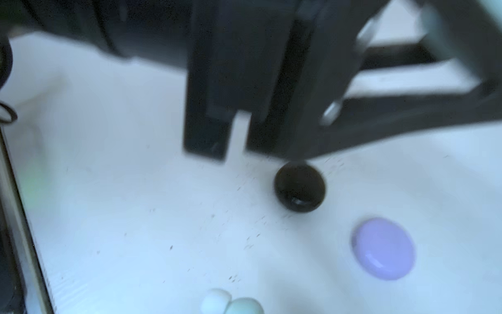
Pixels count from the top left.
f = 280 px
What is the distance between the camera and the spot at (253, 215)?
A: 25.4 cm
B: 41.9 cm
A
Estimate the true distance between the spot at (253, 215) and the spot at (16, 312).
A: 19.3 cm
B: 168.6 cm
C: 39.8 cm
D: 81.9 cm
A
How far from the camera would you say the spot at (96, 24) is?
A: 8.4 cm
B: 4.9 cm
A
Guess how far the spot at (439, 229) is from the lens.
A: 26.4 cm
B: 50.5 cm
A
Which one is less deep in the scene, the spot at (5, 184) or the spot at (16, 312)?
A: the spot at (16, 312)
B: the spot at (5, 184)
A
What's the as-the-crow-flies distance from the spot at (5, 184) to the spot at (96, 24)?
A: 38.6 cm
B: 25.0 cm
B
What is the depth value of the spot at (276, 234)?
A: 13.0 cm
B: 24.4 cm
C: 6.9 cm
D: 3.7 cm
B
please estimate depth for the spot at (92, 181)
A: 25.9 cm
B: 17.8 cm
A
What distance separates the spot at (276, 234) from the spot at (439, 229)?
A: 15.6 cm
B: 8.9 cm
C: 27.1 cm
A
